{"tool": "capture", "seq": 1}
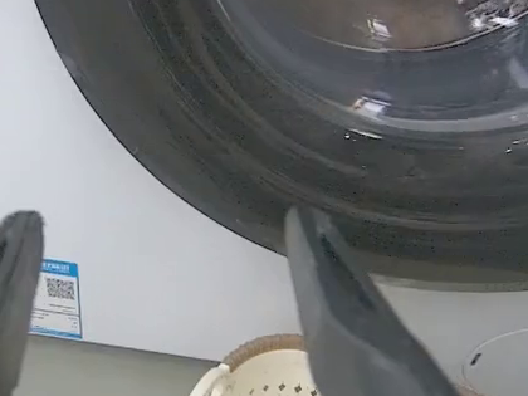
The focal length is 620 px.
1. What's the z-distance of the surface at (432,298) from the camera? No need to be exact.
54 cm
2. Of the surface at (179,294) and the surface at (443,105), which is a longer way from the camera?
the surface at (179,294)
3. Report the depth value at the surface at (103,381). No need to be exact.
61 cm
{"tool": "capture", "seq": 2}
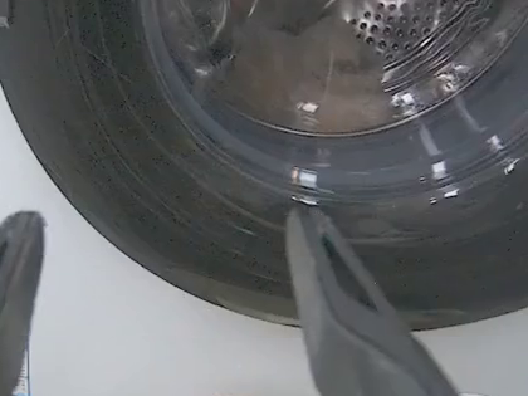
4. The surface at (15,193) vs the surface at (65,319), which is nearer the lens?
the surface at (15,193)
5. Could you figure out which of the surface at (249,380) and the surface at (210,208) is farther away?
the surface at (249,380)
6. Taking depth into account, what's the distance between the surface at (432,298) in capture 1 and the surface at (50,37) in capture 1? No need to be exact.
37 cm
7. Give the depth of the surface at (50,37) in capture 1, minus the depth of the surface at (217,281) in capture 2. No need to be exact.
-9 cm
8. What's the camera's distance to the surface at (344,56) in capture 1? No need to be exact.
44 cm
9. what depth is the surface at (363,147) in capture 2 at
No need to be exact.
49 cm
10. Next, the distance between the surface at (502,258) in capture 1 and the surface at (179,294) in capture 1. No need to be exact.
27 cm
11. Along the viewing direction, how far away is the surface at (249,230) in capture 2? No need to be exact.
45 cm
